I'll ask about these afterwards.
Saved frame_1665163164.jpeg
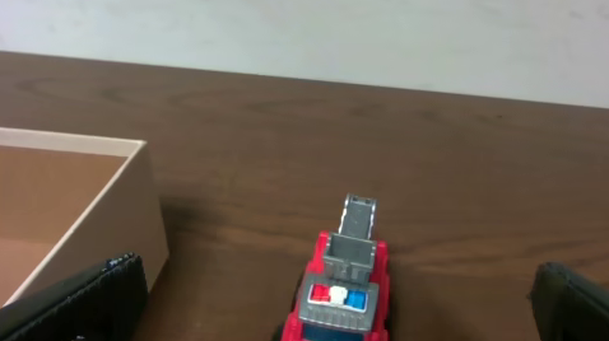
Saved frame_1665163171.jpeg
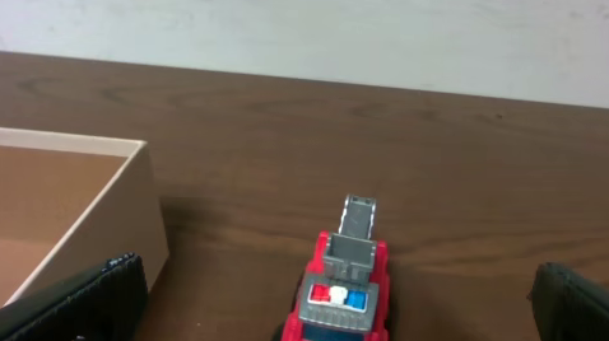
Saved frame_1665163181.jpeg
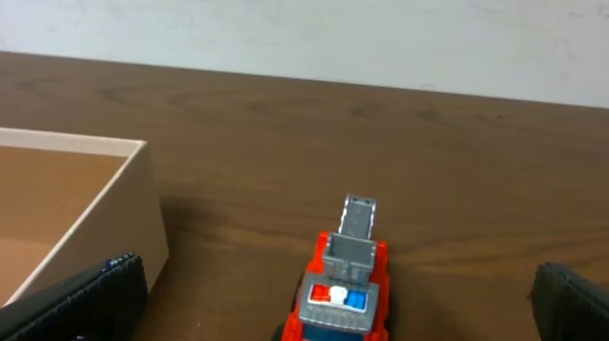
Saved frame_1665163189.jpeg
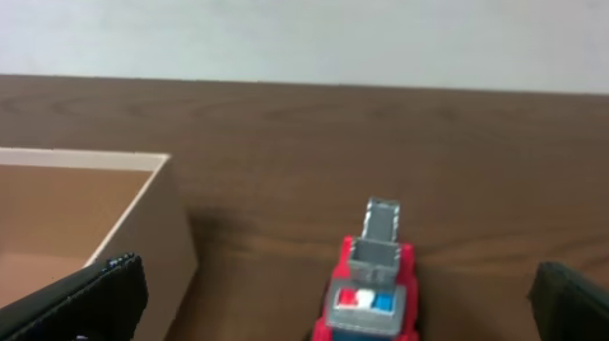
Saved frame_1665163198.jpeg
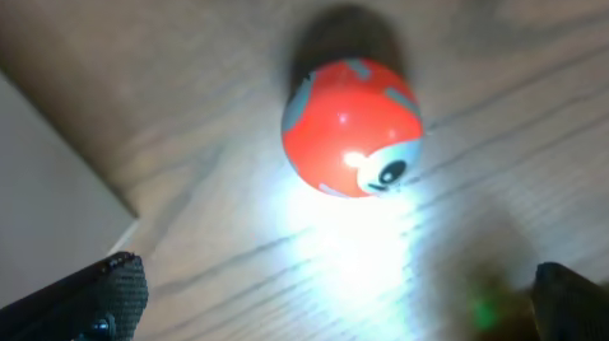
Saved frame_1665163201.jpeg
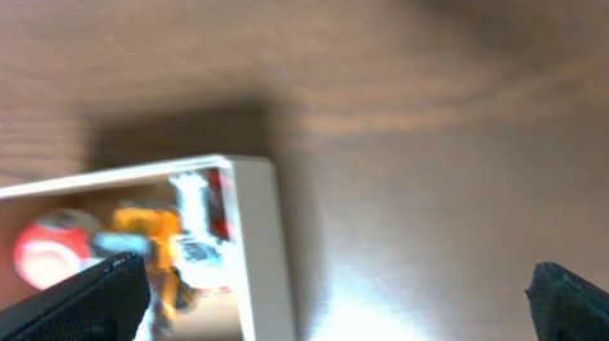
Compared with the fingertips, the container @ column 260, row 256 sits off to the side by five centimetres to the left.
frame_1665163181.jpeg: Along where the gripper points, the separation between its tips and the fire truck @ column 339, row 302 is eight centimetres.
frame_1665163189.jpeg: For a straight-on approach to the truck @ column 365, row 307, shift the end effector one centimetre to the right and nine centimetres down.
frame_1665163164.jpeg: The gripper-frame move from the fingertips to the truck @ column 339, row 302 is zero centimetres to the right, nine centimetres down and eight centimetres forward.
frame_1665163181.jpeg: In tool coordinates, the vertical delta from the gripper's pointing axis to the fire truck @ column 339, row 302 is nine centimetres down.
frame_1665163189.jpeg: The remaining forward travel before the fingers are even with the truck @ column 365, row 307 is eight centimetres.
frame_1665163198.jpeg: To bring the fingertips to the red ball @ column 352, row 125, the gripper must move one centimetre to the right, one centimetre up and seven centimetres forward.
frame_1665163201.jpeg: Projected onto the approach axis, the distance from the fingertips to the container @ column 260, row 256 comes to fifteen centimetres.
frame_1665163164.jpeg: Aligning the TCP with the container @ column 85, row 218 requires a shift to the left.
